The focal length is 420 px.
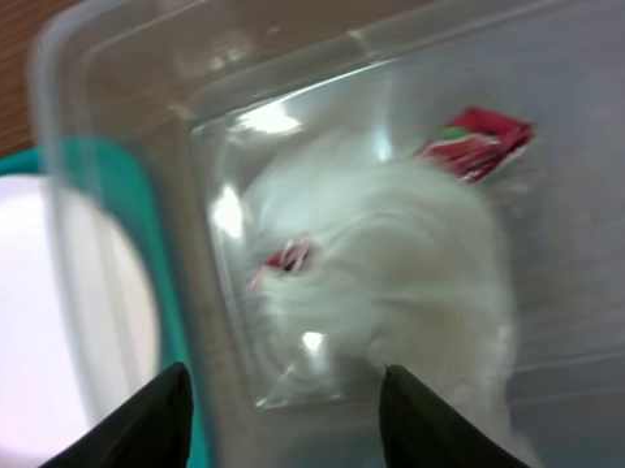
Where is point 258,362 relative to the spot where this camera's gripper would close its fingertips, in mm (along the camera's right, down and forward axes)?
(-23, 34, 131)

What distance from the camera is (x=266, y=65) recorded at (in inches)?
8.47

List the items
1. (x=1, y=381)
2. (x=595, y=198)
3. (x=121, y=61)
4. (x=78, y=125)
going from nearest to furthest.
1. (x=121, y=61)
2. (x=595, y=198)
3. (x=78, y=125)
4. (x=1, y=381)

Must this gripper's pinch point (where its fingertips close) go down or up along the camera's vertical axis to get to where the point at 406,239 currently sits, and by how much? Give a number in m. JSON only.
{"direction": "up", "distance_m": 0.032}

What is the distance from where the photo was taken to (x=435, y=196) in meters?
0.21

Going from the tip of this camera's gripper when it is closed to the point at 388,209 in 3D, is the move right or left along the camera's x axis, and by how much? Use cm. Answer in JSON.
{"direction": "right", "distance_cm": 4.4}

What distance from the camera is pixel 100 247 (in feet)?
0.80

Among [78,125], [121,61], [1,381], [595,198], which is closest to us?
[121,61]

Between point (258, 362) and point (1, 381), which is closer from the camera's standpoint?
point (258, 362)

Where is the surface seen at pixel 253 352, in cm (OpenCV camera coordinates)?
(-3.2, 6.4, 22.6)

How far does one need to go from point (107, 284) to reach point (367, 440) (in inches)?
6.69

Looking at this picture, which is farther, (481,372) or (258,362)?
(258,362)

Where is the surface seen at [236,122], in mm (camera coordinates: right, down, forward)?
(-42, -61, 229)

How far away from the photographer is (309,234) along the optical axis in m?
0.22

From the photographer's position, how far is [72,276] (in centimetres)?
24.8

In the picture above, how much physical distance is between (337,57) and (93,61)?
0.384 ft

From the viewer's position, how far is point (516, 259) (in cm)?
20.4

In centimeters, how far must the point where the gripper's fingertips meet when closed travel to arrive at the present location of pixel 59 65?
13.0

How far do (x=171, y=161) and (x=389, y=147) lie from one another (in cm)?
12.1

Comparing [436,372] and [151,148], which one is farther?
[151,148]

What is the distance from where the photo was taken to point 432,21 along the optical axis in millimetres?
206

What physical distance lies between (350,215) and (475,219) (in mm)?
59

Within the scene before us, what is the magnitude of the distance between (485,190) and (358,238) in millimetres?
64

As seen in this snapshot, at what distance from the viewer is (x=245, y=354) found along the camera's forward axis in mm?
226

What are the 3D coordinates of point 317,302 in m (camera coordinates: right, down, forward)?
(0.002, 0.035, 0.218)

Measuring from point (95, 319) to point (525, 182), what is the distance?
24.5 centimetres

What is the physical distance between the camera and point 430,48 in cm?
21.1
